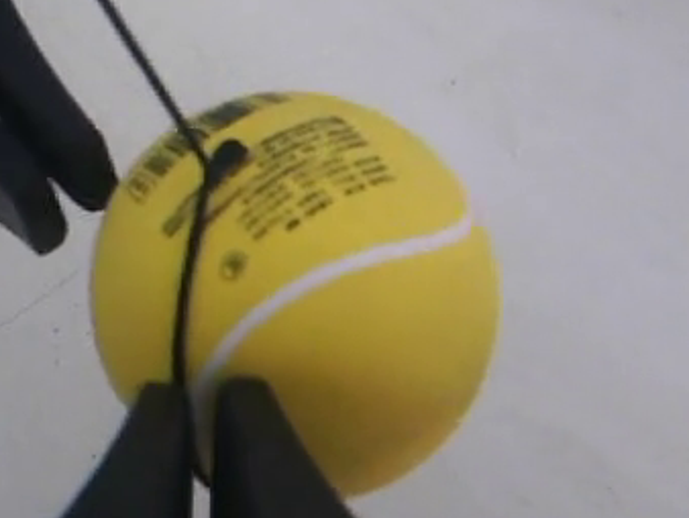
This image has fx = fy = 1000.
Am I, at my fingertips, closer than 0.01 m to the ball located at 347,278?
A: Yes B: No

B: No

